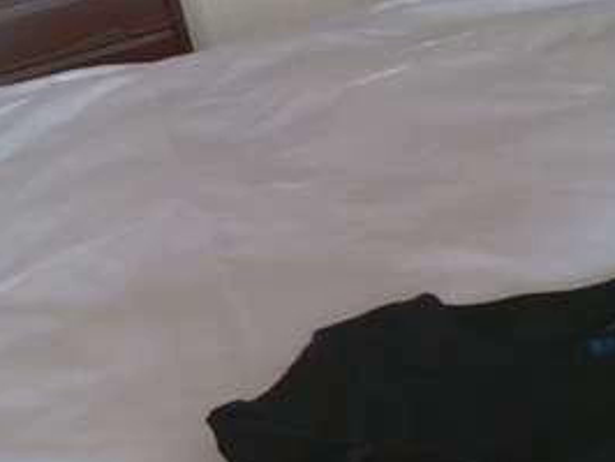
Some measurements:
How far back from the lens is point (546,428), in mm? It's about 381mm away.
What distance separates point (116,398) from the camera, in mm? Roughly 464mm from the viewpoint.
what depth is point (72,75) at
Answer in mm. 1432mm from the camera.
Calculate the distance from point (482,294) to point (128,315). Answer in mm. They're about 216mm apart.
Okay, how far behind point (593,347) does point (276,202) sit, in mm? Point (276,202) is farther by 257mm.
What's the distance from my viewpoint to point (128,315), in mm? Roughly 563mm.
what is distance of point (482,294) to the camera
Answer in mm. The depth is 498mm.
